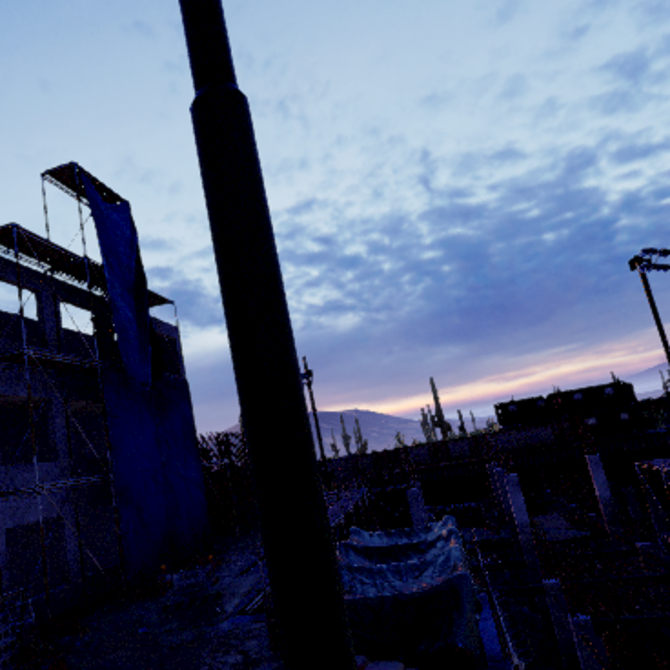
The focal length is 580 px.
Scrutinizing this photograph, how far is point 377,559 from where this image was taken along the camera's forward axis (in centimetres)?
1163

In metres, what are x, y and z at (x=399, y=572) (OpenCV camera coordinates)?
(0.97, 3.89, 9.89)

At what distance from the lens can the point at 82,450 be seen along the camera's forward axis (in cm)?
2700

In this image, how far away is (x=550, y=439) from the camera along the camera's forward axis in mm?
62397

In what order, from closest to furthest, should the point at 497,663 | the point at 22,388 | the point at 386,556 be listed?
1. the point at 497,663
2. the point at 386,556
3. the point at 22,388

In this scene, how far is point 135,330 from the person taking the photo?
22.4 m

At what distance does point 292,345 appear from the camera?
2.96m

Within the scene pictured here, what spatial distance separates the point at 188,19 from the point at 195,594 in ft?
60.2

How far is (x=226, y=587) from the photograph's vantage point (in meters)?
18.1

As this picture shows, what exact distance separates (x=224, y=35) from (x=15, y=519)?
17.3 metres

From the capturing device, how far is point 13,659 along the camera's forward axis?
987 centimetres

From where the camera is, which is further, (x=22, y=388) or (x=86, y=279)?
(x=86, y=279)

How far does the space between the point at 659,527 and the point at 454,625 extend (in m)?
42.8

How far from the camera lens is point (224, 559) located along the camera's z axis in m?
23.3

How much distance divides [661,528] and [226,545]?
105 ft

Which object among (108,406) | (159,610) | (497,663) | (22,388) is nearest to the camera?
(497,663)

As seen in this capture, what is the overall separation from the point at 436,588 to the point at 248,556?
17277 mm

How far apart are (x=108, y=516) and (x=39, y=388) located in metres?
12.1

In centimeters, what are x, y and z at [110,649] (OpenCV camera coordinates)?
(-543, 753, 1329)

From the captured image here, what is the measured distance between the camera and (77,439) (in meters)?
26.7

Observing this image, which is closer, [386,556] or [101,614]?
[386,556]

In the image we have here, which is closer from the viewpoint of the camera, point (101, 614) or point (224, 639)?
point (224, 639)

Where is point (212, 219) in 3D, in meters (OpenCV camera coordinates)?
(-0.67, -0.62, 3.04)
